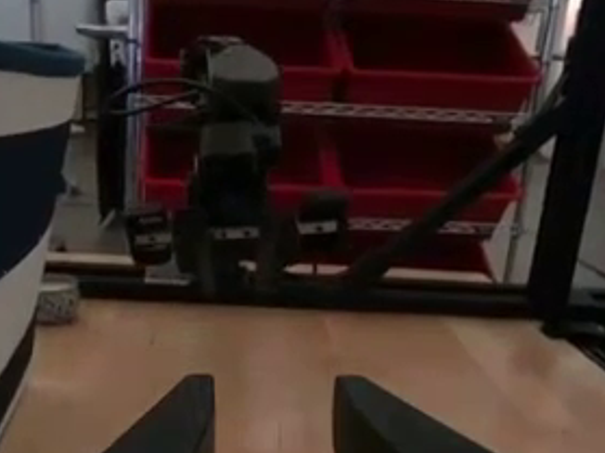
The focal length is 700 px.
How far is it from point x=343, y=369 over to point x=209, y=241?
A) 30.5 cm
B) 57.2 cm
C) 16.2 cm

C

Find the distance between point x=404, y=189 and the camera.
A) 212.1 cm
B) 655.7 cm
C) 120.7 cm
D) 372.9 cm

A

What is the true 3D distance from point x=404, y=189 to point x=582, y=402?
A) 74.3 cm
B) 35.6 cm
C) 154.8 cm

C

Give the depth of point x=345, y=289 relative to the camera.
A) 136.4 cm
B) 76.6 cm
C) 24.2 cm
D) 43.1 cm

B

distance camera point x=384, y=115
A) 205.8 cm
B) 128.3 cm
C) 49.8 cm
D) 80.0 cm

A

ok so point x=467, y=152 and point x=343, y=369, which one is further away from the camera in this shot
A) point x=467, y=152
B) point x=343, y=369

A

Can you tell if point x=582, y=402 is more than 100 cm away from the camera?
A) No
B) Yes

A

